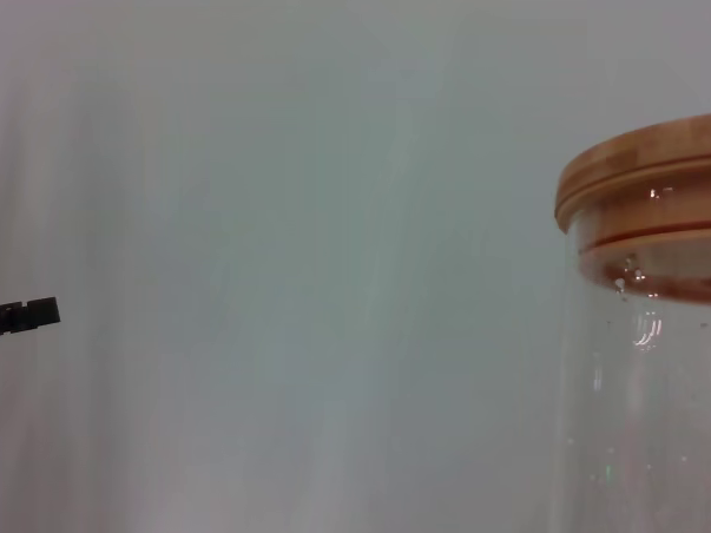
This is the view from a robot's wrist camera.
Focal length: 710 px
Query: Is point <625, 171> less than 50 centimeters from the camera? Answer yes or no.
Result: yes
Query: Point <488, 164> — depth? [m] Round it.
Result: 0.41 meters
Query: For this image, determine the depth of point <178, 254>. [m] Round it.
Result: 0.46 meters
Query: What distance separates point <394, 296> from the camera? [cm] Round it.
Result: 41 centimeters
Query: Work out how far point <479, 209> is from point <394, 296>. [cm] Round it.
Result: 7 centimeters
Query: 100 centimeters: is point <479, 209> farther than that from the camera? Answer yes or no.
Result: no
